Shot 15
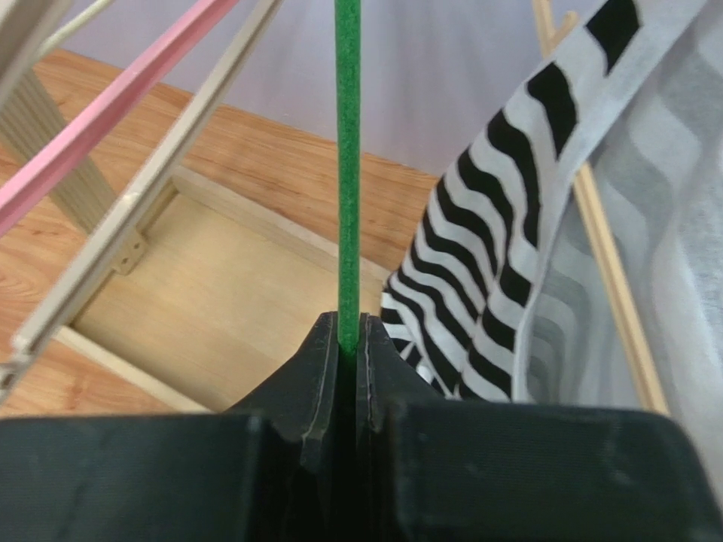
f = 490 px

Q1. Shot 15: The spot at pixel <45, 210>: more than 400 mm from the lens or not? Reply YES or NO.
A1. YES

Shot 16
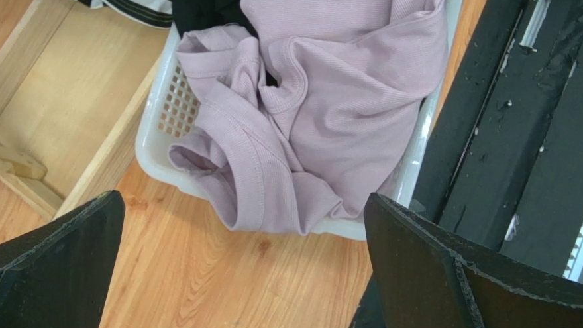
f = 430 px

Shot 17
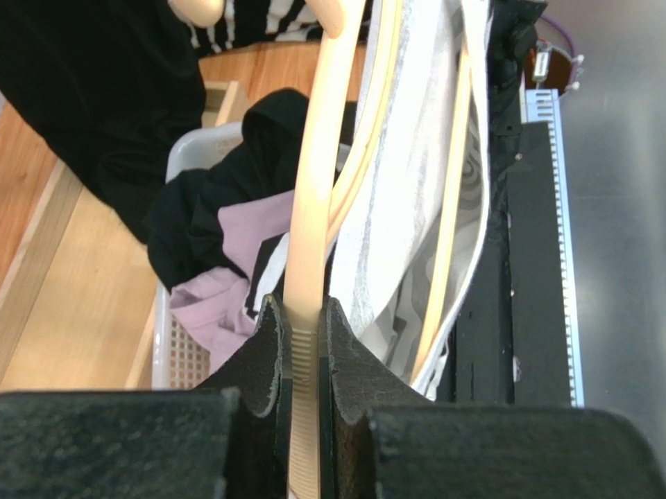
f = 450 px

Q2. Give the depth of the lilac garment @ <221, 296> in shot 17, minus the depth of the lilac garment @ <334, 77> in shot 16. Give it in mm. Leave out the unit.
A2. 102

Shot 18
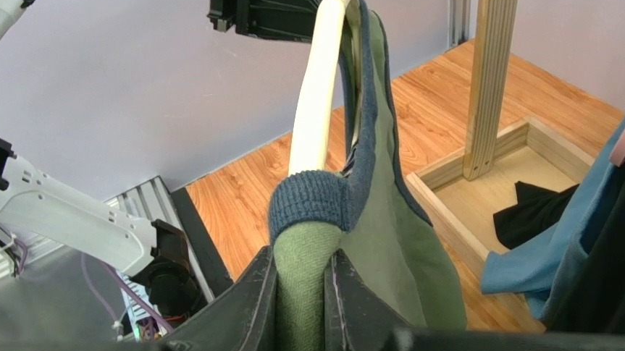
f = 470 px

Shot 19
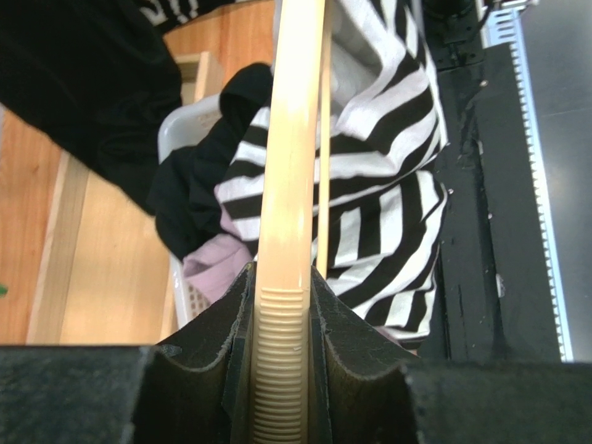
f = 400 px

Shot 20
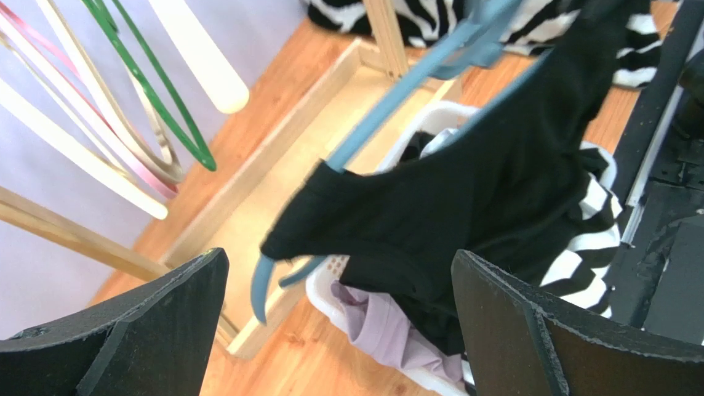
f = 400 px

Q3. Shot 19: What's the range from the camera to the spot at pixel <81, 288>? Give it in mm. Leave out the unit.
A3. 617

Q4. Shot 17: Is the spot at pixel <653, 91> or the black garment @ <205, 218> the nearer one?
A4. black garment @ <205, 218>

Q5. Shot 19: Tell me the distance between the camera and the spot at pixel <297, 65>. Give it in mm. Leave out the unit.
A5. 131

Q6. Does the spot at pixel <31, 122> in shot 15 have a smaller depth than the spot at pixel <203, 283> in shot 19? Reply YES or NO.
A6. YES

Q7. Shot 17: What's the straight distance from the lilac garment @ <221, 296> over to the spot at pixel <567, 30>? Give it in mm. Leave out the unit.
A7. 578

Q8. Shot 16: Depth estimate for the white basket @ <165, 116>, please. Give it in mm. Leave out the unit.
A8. 438

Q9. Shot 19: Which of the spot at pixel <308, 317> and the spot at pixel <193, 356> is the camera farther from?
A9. spot at pixel <308, 317>

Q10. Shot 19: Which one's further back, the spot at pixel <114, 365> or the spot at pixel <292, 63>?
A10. spot at pixel <292, 63>

